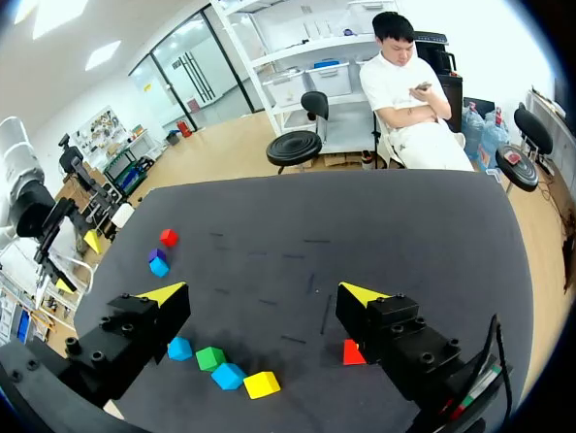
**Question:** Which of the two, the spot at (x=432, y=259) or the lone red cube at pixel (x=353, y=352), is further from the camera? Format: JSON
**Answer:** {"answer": "spot at (x=432, y=259)"}

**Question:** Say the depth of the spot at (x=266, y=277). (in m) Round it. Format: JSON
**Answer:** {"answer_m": 0.32}

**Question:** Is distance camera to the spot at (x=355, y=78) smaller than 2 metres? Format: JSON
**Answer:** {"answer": true}

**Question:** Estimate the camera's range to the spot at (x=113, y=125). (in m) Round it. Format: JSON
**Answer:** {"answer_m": 3.01}

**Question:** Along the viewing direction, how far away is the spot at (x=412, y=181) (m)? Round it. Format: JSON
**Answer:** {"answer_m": 0.35}

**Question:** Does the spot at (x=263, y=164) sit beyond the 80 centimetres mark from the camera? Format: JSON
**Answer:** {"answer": true}

